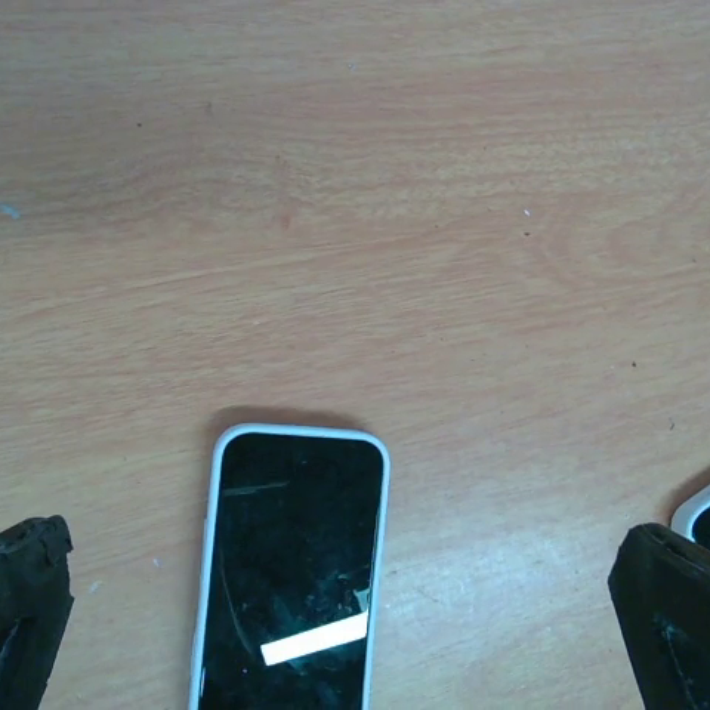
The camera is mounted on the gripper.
Relative to the gripper, is the phone at (295, 521) on the left?

Yes.

Sideways, where's the white case at (278, 429) compared to the fingertips? Answer in millimetres. Reply in plain English.

Should be 27 millimeters left.

What's the z-distance of the white case at (278, 429) from the camera? Answer in millimetres. Reply in plain English.

About 238 millimeters from the camera.

Would moving the gripper 60 millimeters in its pointing direction leave it still before the phone at (295, 521)?

Yes.

